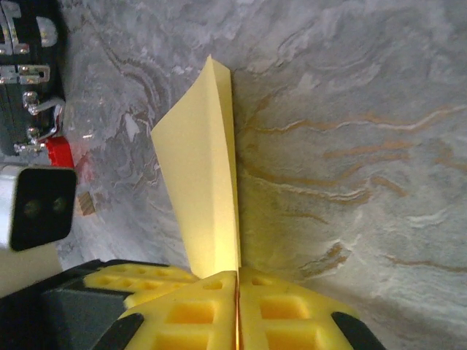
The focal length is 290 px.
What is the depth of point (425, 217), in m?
0.07
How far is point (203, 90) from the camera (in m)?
0.11
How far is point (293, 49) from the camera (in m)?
0.08
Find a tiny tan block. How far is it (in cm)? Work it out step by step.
Position in the image: (86, 204)
Endpoints: (82, 192), (88, 214)
Size in the image = √((88 - 82)² + (214 - 192)²) = 23 px
Actual size ≈ 3.0 cm
Distance = focal length × actual size / size in the image = 290 × 3.0 / 23 = 37.8 cm
